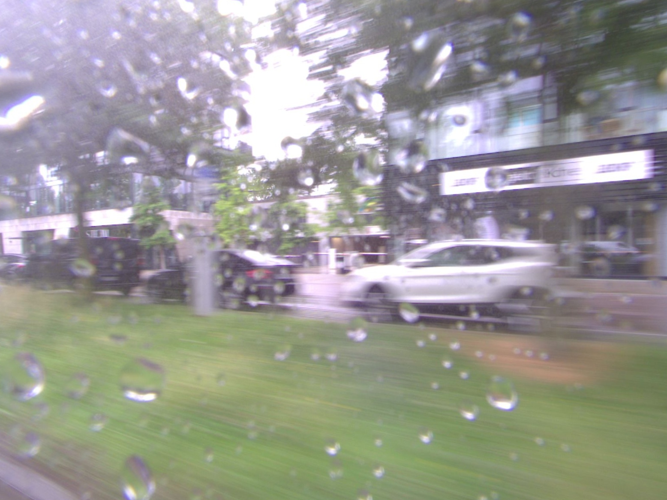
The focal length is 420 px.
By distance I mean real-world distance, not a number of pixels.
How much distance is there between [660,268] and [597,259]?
192 centimetres

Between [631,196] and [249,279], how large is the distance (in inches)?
554

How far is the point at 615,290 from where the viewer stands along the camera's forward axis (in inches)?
512

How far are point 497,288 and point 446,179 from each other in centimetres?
1151

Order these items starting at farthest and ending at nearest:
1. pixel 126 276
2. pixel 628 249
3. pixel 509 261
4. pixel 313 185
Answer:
1. pixel 628 249
2. pixel 126 276
3. pixel 509 261
4. pixel 313 185

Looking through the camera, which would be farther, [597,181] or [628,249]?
[628,249]

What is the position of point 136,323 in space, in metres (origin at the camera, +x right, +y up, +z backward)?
(-3.74, -1.35, -7.91)

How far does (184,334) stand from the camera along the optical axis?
22.3 ft

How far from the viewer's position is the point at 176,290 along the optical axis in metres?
9.49

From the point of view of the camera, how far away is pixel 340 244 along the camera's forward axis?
35937mm

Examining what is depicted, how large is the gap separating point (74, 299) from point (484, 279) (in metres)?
9.40

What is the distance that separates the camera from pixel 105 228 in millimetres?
32766

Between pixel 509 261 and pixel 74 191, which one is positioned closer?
pixel 509 261

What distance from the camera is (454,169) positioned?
61.3 feet

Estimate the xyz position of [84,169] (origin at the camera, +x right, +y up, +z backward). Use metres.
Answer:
(-5.27, 1.65, -8.85)

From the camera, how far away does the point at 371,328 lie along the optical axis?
267 inches

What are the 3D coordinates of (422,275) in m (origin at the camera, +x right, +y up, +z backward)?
(1.66, -0.46, -7.88)

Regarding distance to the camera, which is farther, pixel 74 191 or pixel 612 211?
pixel 612 211

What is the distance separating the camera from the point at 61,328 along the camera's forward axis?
23.0ft

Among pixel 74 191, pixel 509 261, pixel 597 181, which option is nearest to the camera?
pixel 509 261

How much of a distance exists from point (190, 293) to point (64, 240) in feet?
108

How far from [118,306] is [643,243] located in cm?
1718

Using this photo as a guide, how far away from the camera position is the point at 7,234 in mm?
41280
